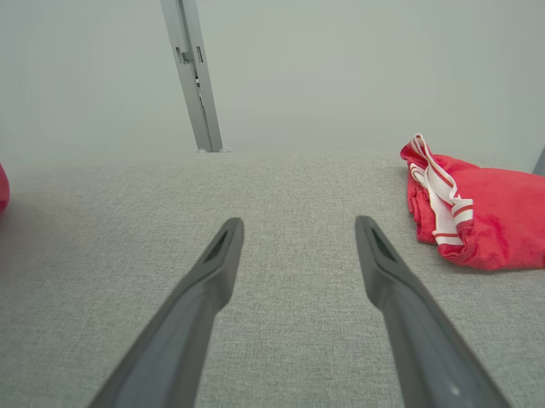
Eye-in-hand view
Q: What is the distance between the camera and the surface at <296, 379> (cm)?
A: 17.1
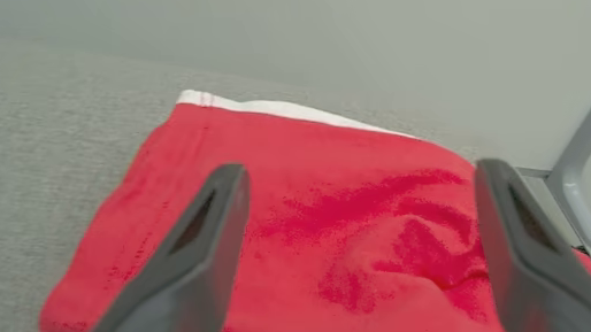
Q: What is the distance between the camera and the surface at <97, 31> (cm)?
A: 69.0
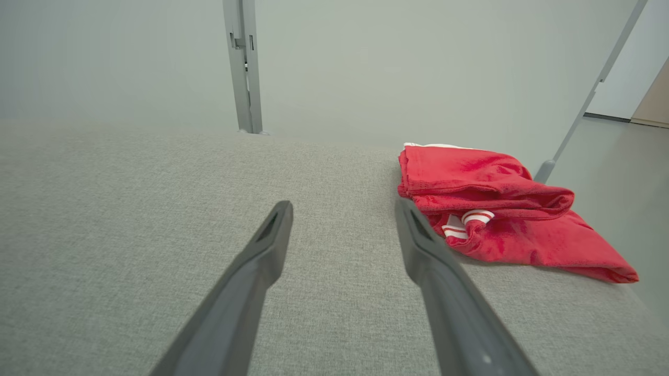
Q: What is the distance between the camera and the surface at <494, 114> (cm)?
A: 76.3
